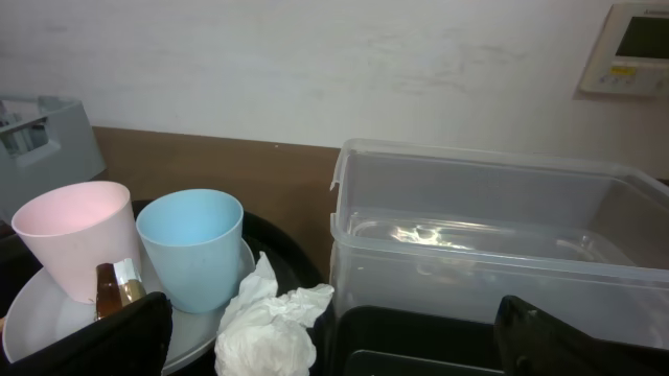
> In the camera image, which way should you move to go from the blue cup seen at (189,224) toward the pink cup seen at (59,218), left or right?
left
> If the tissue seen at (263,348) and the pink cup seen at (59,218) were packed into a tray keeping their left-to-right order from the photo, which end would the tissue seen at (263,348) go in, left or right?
right
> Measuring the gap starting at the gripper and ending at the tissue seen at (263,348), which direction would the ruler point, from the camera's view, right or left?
left
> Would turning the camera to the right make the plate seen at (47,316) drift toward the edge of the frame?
yes
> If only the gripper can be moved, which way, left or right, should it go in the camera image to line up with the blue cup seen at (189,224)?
left
